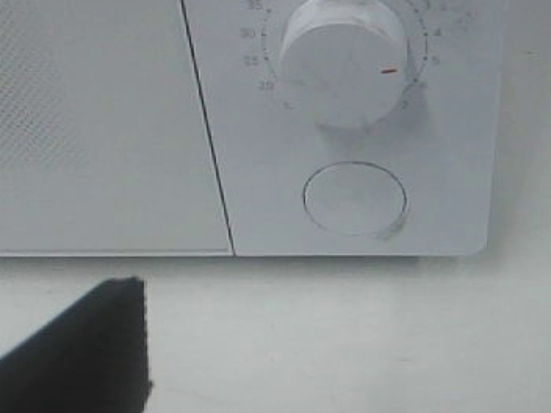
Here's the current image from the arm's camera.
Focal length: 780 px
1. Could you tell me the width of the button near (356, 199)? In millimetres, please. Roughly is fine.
35 mm
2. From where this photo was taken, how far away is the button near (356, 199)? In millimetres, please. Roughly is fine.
269 mm
